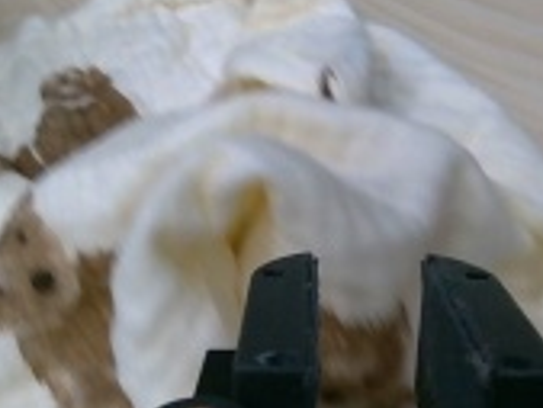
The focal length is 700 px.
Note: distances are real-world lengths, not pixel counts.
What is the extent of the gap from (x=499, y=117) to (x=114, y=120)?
0.12 metres

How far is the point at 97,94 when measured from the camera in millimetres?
233

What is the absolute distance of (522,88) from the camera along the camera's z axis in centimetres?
20.7

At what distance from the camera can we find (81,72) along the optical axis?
242mm

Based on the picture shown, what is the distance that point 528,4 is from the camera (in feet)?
0.75

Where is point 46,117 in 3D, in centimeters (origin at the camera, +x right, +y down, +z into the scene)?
(-7.2, -2.8, 23.0)

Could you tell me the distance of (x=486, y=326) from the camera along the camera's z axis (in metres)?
0.08

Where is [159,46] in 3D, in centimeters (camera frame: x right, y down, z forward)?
(-3.8, -5.3, 24.5)

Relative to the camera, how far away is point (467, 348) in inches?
3.01

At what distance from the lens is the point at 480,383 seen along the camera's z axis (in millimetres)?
72

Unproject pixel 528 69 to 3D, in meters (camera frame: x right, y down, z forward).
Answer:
(0.078, -0.040, 0.211)

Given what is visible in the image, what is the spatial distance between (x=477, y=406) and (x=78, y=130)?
17.7cm

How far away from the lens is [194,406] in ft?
0.24

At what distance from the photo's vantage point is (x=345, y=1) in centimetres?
22.8
